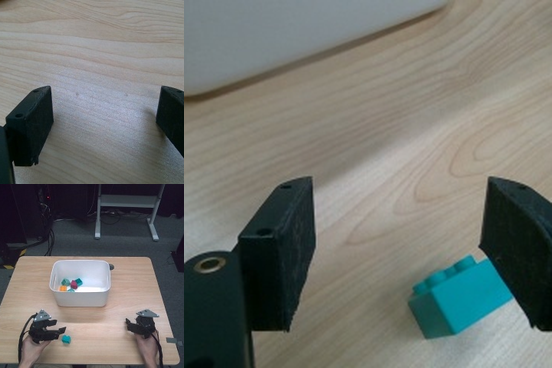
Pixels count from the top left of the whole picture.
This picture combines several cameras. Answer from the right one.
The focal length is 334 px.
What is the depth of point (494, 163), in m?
0.207
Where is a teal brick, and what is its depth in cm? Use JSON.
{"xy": [459, 295], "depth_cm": 13.3}
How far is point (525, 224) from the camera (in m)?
0.080
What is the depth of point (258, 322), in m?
0.076
